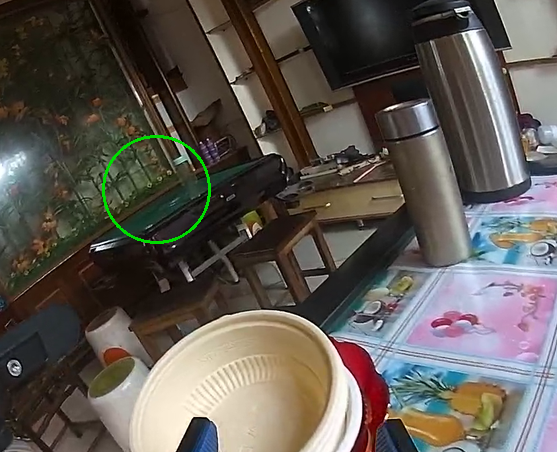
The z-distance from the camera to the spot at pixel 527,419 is 0.7 feet.
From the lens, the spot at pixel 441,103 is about 1.8 feet away.
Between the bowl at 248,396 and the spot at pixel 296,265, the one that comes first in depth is the bowl at 248,396.
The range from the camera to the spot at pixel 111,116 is 10.2 feet.
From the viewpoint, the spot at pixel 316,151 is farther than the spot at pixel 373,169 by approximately 1.9 feet.
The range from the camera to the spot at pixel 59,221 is 8.9 feet.
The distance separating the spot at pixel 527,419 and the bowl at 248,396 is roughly 0.7 feet.
